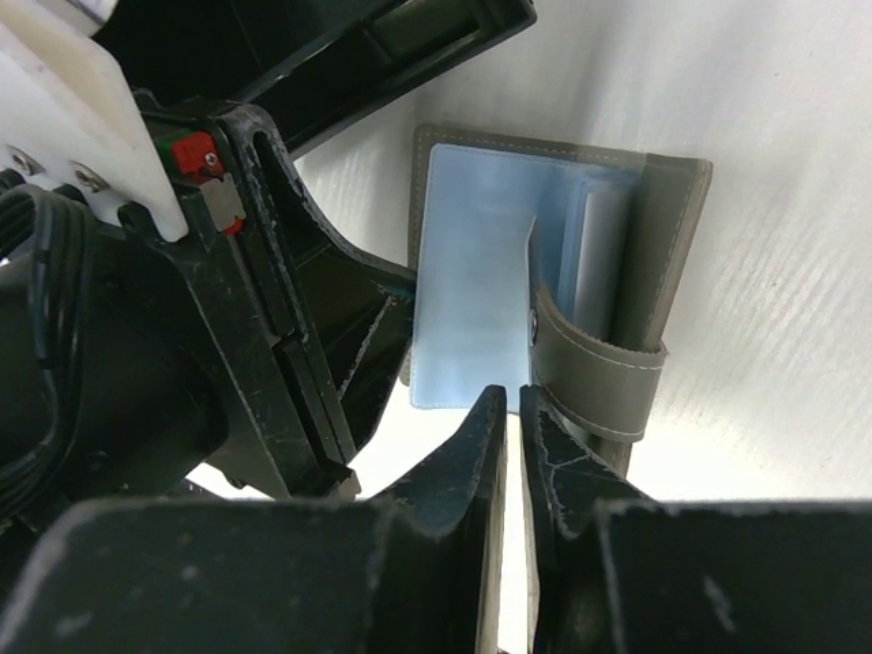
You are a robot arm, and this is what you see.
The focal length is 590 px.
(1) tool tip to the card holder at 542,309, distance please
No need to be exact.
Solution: 3cm
